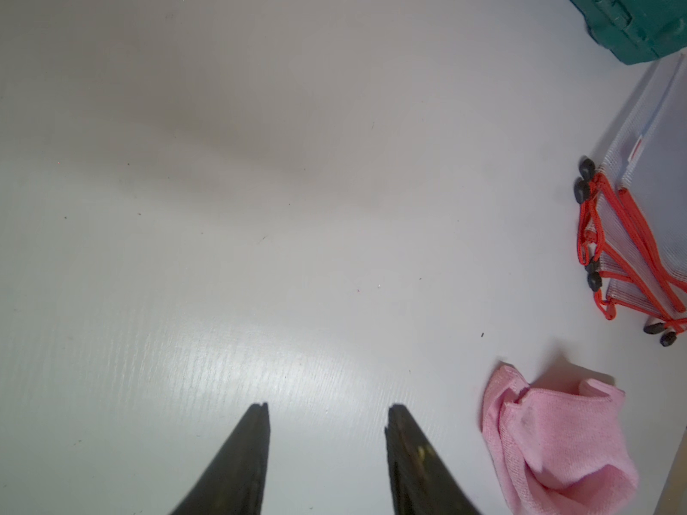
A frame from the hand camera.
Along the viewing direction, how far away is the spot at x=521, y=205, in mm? 272
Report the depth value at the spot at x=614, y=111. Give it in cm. 29.9
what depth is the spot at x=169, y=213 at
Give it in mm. 165
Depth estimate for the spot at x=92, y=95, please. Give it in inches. 5.6
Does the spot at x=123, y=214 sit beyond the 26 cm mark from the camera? nope
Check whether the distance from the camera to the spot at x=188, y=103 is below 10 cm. nope
